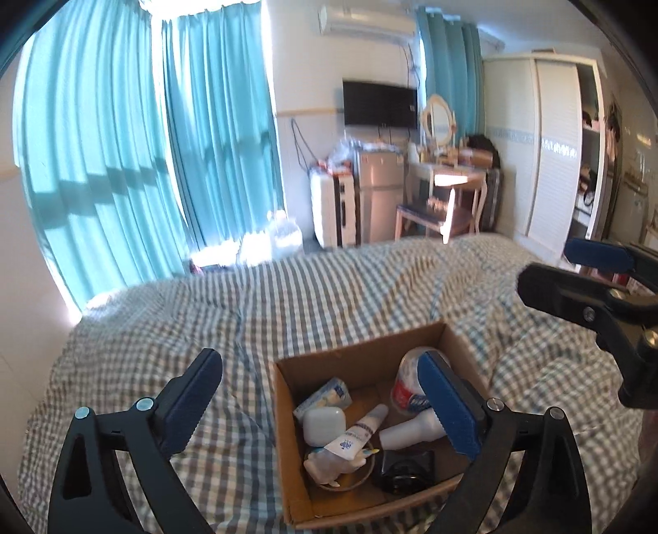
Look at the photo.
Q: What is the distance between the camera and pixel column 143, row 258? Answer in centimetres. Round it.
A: about 121 centimetres
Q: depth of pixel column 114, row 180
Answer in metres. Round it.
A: about 0.89 metres
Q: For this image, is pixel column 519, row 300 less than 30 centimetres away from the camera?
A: no
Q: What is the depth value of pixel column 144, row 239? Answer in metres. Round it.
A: about 1.23 metres
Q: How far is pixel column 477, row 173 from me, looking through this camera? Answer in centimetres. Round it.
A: about 184 centimetres
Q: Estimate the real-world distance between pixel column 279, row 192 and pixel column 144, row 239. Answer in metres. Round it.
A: about 1.25 metres
